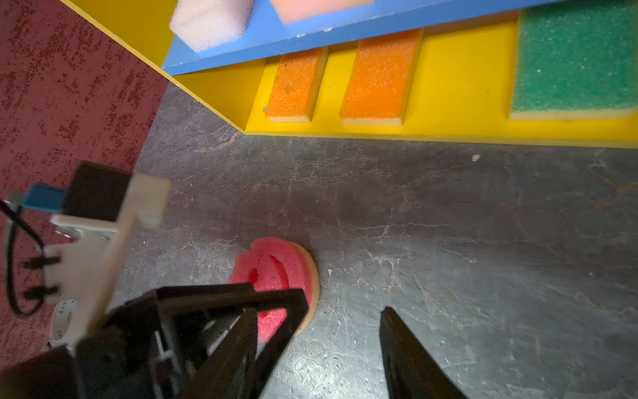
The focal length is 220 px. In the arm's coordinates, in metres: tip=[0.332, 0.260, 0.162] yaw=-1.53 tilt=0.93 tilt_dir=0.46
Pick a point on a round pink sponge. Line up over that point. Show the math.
Round pink sponge: pixel (277, 265)
Going straight down, the gripper lands at: (385, 299)
Gap right in the image ≈ -0.101 m
Gap up in the image ≈ 0.031 m
Image right, in the arm's axes = (cos(yaw), sin(yaw)) = (cos(-1.53), sin(-1.53)) = (0.041, -0.999)
Image up, in the arm's axes = (-sin(yaw), cos(yaw)) = (0.999, 0.041)
Move = gap right × image right + gap up × image up = -0.101 × (0.041, -0.999) + 0.031 × (0.999, 0.041) = (0.027, 0.102) m
New position = tip + move = (0.332, 0.260) + (0.027, 0.102) = (0.359, 0.362) m
Distance to move = √(0.027² + 0.102²) = 0.106 m
Lined up before moving (within 0.02 m)? 0.106 ≥ 0.02, so no
